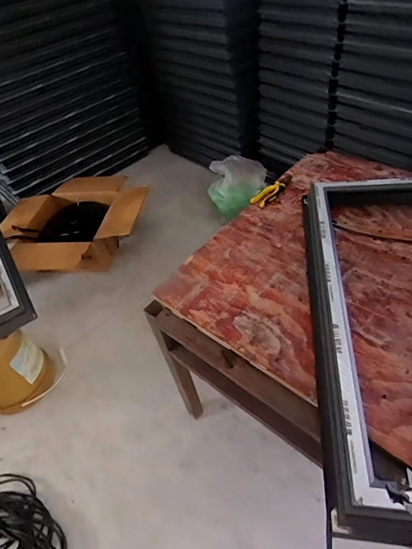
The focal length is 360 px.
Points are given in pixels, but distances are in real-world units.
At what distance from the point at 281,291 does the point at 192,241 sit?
4.319 feet

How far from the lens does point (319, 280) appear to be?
0.88 metres

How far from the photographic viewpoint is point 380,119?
5.888 feet

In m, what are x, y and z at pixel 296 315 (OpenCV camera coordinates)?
(0.221, 0.099, 0.867)

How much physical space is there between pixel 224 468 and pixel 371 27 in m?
2.03

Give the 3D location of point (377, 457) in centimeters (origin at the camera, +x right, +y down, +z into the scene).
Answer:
(31.0, 32.9, 64.8)

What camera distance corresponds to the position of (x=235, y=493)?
1323mm

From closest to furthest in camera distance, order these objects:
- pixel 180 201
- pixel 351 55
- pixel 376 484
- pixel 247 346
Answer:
1. pixel 376 484
2. pixel 247 346
3. pixel 351 55
4. pixel 180 201

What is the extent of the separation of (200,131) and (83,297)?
1530mm

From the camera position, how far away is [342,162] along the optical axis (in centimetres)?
132.6

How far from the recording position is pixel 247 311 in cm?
90.3

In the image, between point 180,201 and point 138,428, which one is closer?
point 138,428

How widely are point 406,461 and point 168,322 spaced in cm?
58.5

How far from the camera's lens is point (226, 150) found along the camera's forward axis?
257.3cm

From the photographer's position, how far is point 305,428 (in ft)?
2.42

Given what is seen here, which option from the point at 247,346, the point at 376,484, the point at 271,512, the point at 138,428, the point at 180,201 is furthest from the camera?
the point at 180,201

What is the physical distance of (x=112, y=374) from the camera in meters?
1.61

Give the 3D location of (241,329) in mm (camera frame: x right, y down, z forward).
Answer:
(87, 132, 869)

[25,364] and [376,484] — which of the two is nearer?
[376,484]

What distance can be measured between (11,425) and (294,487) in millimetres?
1182

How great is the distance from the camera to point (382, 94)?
5.748ft

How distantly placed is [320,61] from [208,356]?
70.76 inches
